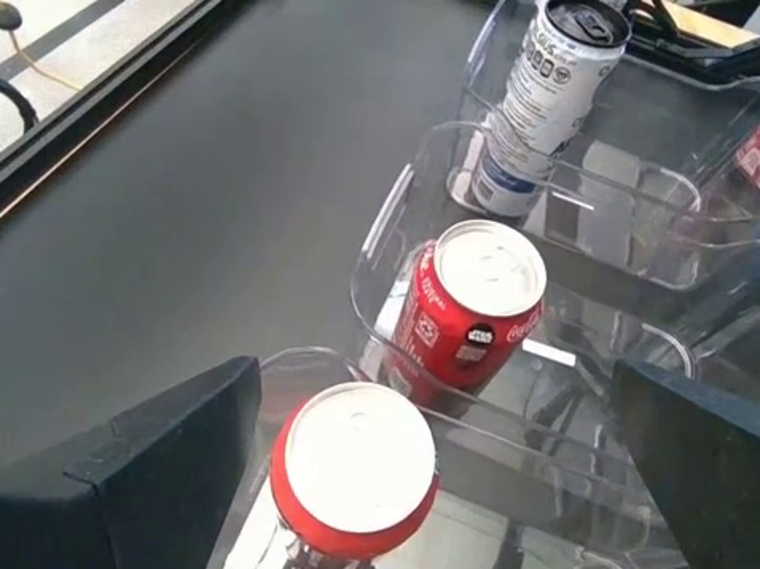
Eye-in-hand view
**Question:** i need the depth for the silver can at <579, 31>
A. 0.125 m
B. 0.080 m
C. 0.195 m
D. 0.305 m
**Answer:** D. 0.305 m

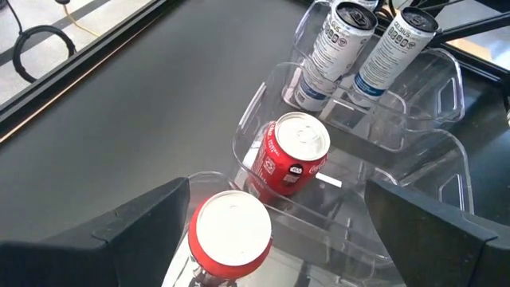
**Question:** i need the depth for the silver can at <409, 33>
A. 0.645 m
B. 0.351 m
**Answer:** B. 0.351 m

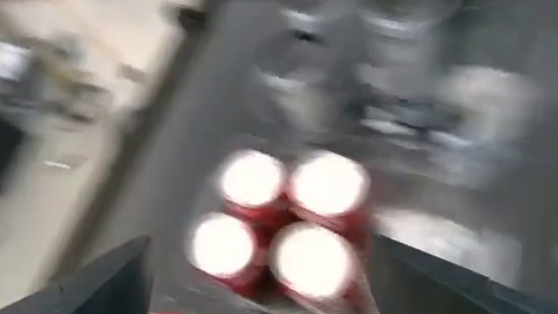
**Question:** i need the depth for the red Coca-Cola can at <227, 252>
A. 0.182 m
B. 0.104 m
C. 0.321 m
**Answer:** C. 0.321 m

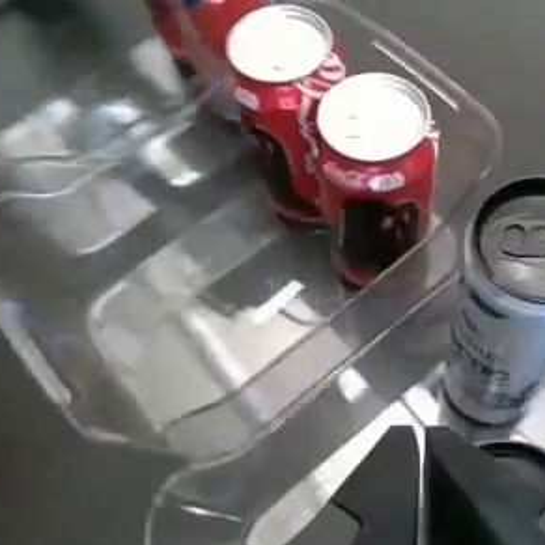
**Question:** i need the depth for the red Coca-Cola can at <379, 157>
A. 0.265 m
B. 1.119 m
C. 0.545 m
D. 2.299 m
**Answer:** A. 0.265 m

